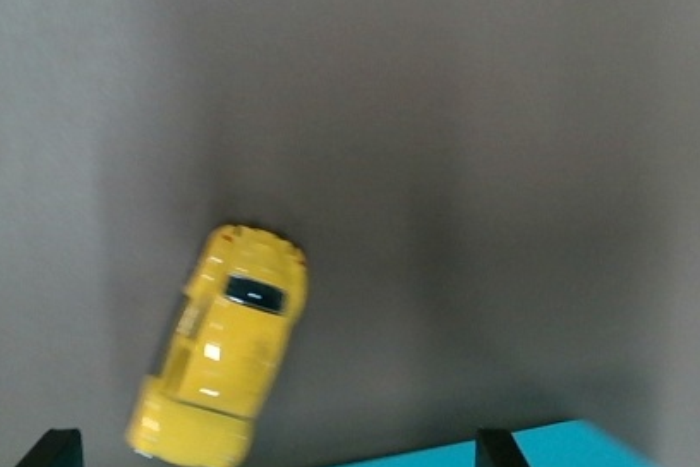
1. Tell me the along-axis distance from the gripper's tips to the yellow beetle car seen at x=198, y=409. In cm, please.
Roughly 8.7 centimeters.
2. Where does the yellow beetle car sit laterally compared with the fingertips (cm)?
Maybe 3.7 centimeters to the left.
